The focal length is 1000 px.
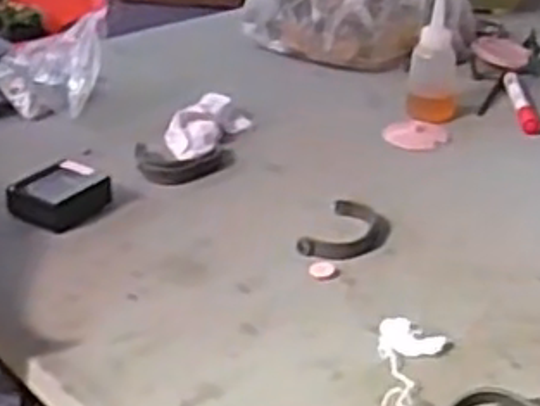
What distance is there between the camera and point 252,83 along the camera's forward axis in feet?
3.444

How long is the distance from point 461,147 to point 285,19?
0.892ft

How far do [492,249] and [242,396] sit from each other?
0.834ft

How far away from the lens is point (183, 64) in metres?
1.088

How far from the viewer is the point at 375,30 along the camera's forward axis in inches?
42.52

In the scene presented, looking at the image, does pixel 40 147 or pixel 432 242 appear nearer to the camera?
pixel 432 242

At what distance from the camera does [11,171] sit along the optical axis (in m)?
0.886

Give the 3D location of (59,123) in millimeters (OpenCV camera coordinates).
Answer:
(-193, -75, 962)

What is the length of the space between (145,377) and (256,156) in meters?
0.300

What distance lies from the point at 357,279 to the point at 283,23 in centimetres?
43.1

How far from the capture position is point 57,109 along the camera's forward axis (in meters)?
0.971

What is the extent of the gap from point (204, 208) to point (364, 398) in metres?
0.262

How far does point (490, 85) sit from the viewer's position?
1053 mm

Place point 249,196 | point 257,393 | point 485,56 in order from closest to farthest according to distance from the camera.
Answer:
point 257,393, point 249,196, point 485,56

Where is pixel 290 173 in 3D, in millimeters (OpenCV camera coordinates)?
(19, -26, 883)

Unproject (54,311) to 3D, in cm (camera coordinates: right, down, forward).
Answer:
(-14.6, 7.3, 72.0)

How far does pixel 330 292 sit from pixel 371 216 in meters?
0.097

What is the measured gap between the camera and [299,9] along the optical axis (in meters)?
1.078

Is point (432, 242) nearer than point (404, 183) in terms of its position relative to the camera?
Yes

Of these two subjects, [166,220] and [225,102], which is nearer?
[166,220]

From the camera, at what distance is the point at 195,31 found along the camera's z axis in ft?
3.802

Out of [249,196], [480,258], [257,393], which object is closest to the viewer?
[257,393]

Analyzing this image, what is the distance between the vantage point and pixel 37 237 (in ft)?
2.632
